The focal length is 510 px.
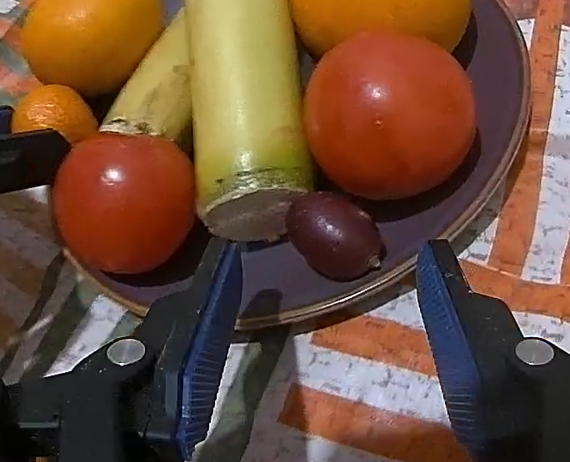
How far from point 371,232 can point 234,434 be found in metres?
0.07

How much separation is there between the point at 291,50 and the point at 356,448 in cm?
12.0

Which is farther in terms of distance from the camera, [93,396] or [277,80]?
[277,80]

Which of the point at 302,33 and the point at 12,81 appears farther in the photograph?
the point at 12,81

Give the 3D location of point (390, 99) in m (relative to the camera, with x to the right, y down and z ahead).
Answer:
(0.027, -0.034, 0.128)

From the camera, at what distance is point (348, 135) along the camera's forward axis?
134mm

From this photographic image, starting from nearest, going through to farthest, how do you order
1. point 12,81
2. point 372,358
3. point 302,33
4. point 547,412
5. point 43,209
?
1. point 547,412
2. point 372,358
3. point 302,33
4. point 43,209
5. point 12,81

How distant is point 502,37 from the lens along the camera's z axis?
16.6 cm

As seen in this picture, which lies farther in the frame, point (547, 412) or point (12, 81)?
point (12, 81)

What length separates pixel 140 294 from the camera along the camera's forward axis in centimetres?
15.7

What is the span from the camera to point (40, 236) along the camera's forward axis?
0.20 meters

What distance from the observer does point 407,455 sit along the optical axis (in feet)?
0.41

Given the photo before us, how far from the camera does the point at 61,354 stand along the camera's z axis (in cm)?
16.6

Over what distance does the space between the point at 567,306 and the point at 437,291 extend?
0.06m

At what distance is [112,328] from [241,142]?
79 mm

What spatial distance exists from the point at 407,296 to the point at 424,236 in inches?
0.73

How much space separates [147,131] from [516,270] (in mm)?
128

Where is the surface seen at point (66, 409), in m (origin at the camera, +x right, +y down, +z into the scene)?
(-0.034, 0.029, 0.072)

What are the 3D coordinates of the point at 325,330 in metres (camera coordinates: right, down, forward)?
(0.011, 0.028, 0.145)

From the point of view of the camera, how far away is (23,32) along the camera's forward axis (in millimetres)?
190

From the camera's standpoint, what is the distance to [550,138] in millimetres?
154

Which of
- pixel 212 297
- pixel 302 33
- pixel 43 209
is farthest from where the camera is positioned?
pixel 43 209

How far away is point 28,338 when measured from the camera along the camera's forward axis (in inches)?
6.85
